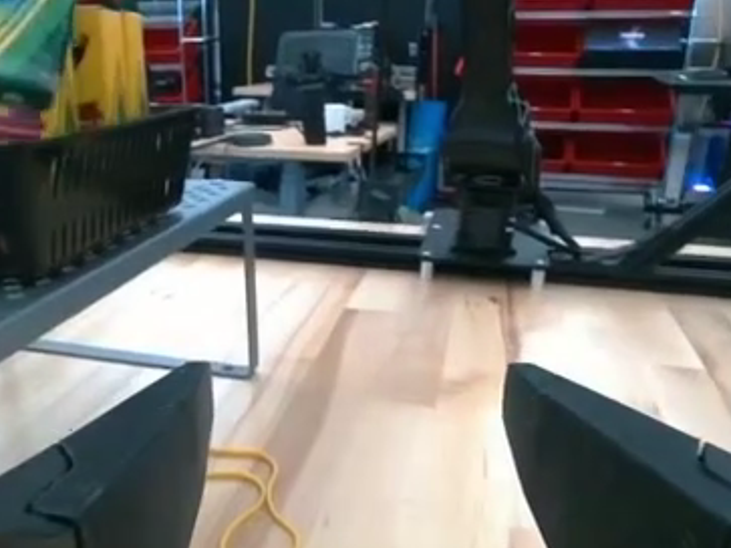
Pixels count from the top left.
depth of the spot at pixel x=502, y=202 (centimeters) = 66
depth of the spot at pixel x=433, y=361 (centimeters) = 49
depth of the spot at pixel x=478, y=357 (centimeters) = 50
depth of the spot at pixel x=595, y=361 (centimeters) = 50
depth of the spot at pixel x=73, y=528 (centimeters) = 6
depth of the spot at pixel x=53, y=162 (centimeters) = 22
